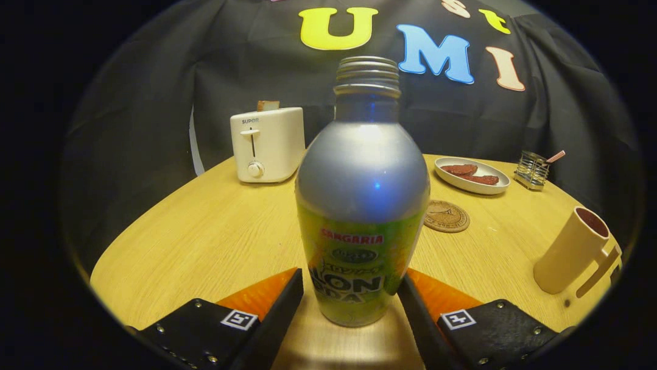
Operator: what is distance between the spot at pixel (312, 136) and the spot at pixel (498, 120)
(in cm) Just the number.
Robot: 81.2
Operator: Distance of the spot at pixel (251, 83) relative to the spot at pixel (296, 86)? (in cm) Just the number.
Robot: 19.3
Operator: i need the depth for the spot at pixel (498, 120)
(in cm) Just the number.
Robot: 56.0
Operator: Which is the more faraway one, the spot at pixel (296, 86) or the spot at pixel (506, 210)?
Robot: spot at pixel (296, 86)
Operator: For the log: distance between the spot at pixel (204, 249) and the spot at pixel (467, 143)? (in cm) Just the number.
Robot: 88.6
